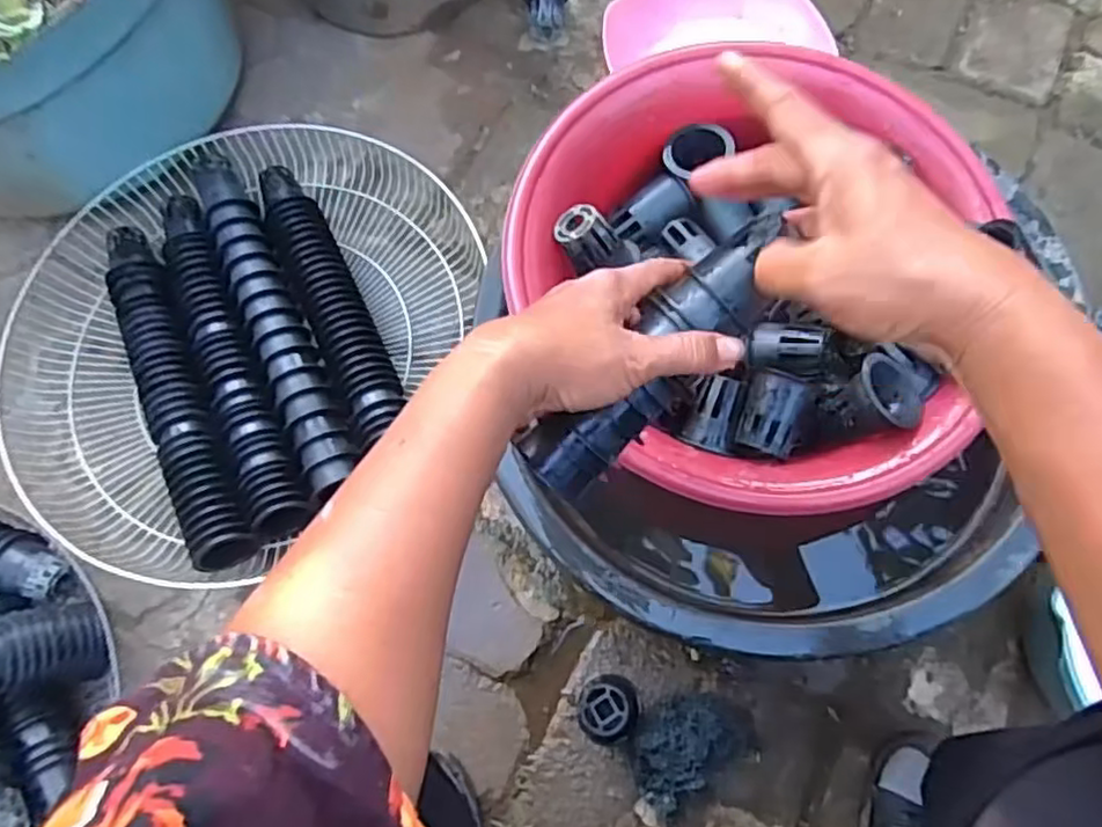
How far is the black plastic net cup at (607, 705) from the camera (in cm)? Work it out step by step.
Edges: (607, 673), (607, 746)
Actual size ≈ 5.7 cm
Size in the image = 746 − 673 = 73 px
Focal length ≈ 760 px
Depth = focal length × actual size ÷ size in the image = 760 × 5.7 ÷ 73 = 59.3 cm
